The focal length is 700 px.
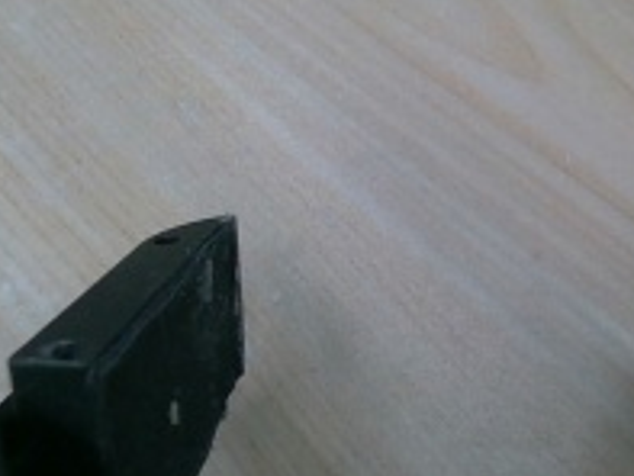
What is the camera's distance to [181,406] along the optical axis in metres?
0.079

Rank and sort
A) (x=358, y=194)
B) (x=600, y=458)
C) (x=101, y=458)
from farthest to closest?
(x=358, y=194), (x=600, y=458), (x=101, y=458)

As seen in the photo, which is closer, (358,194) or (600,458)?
(600,458)

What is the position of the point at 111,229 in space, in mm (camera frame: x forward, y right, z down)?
(123, -33, -2)

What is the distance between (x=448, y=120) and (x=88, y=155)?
65 millimetres

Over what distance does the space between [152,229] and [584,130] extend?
8.1 centimetres

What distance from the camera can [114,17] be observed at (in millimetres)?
143

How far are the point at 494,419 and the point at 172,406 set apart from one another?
0.173ft

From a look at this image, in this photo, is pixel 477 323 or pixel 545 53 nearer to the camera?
pixel 477 323

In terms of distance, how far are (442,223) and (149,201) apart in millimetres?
50

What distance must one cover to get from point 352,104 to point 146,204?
0.041 m

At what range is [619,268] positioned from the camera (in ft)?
0.382

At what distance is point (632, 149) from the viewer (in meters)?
0.127

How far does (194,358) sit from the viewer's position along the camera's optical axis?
8.1 centimetres

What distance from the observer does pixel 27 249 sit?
12.2cm

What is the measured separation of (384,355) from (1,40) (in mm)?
94

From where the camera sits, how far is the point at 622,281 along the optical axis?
0.115 meters

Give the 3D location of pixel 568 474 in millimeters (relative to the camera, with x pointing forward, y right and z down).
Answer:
(103, 38, 36)

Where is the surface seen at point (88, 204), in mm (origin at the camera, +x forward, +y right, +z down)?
(126, -38, -6)

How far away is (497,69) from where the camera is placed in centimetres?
13.6

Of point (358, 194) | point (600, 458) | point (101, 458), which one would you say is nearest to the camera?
point (101, 458)

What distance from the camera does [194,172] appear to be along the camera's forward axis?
0.128 metres
